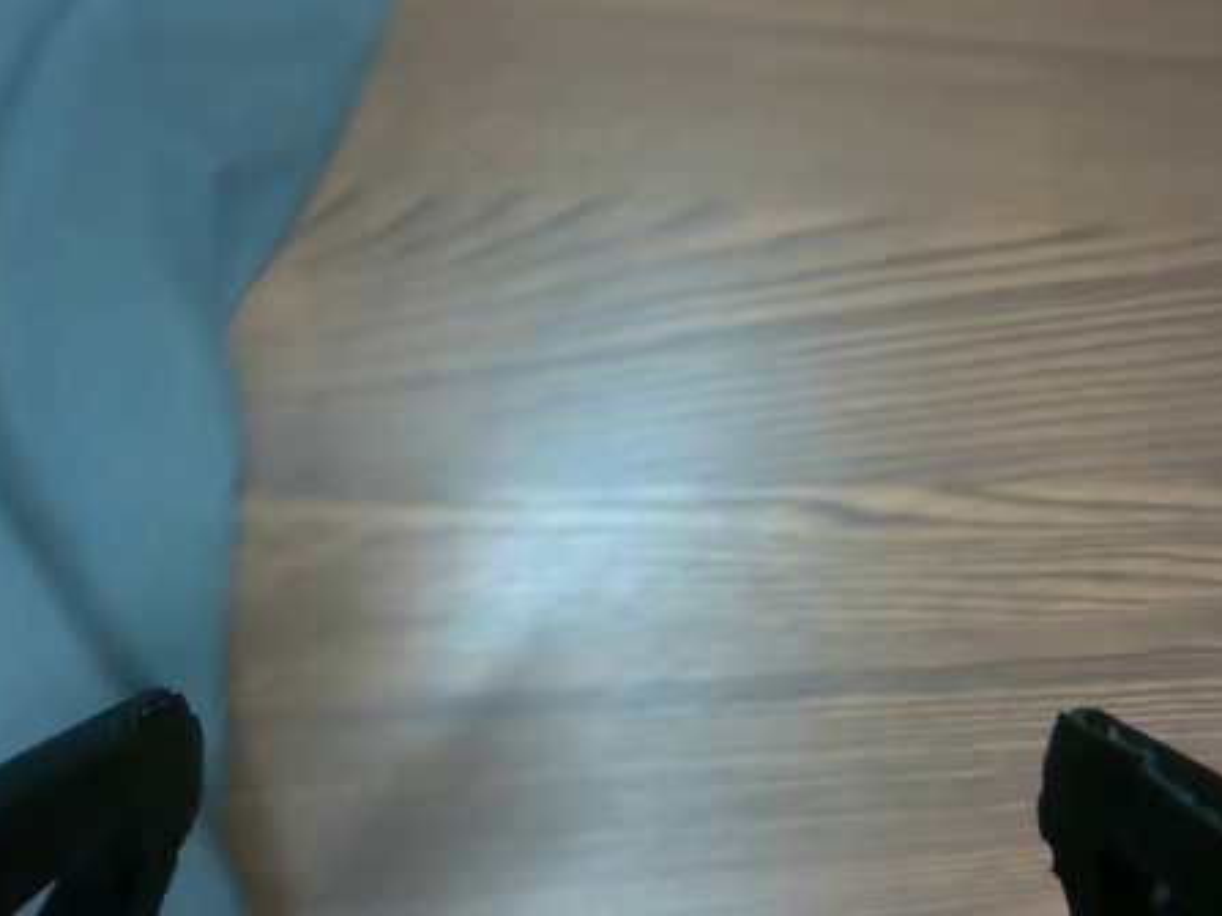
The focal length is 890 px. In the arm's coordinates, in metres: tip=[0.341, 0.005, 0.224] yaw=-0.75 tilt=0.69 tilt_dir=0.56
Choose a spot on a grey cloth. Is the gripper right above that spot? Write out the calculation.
Grey cloth: at (50, 99)
Where the gripper would land: (485, 652)
Error right in the picture ≈ -0.154 m
Error up in the picture ≈ 0.179 m
Picture right, in the arm's axes = (cos(yaw), sin(yaw)) = (cos(-0.75), sin(-0.75)) = (0.732, -0.682)
Picture up, in the arm's axes = (-sin(yaw), cos(yaw)) = (0.682, 0.732)
Move = error right × picture right + error up × picture up = -0.154 × (0.732, -0.682) + 0.179 × (0.682, 0.732) = (0.009, 0.236) m
New position = tip + move = (0.341, 0.005) + (0.009, 0.236) = (0.350, 0.241) m
Length of the move = √(0.009² + 0.236²) = 0.236 m
Lined up (within 0.02 m)? 0.236 ≥ 0.02, so no
